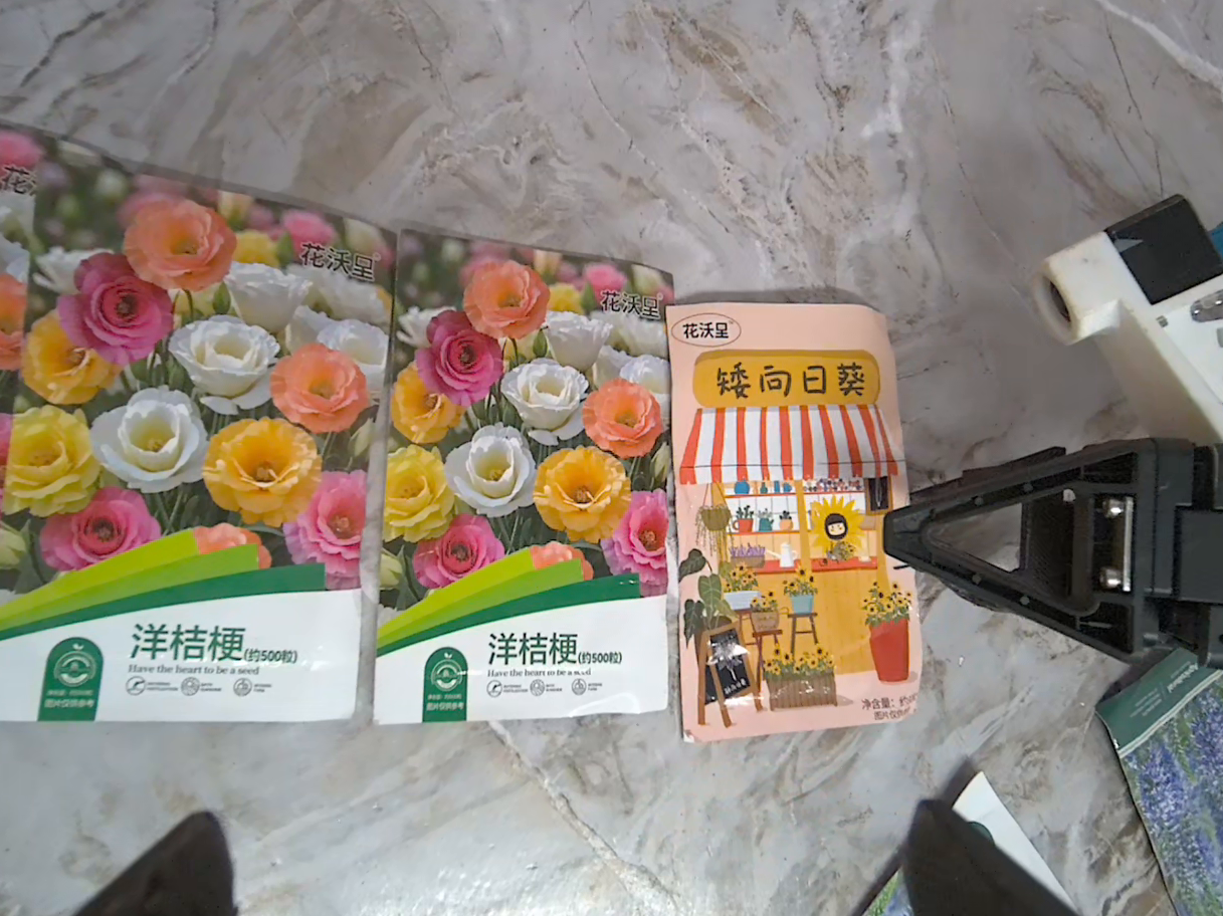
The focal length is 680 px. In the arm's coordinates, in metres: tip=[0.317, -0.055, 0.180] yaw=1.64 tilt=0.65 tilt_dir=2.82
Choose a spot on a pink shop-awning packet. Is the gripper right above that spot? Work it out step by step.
Pink shop-awning packet: at (793, 519)
Going straight down, the gripper lands at: (447, 661)
Gap right in the picture ≈ 0.148 m
Gap up in the picture ≈ 0.052 m
Picture right, in the arm's axes = (cos(yaw), sin(yaw)) = (cos(1.64), sin(1.64)) = (-0.069, 0.998)
Picture up, in the arm's axes = (-sin(yaw), cos(yaw)) = (-0.998, -0.069)
Move = gap right × picture right + gap up × picture up = 0.148 × (-0.069, 0.998) + 0.052 × (-0.998, -0.069) = (-0.062, 0.144) m
New position = tip + move = (0.317, -0.055) + (-0.062, 0.144) = (0.255, 0.089) m
Distance to move = √((-0.062)² + 0.144²) = 0.157 m
Lined up (within 0.02 m)? 0.157 ≥ 0.02, so no
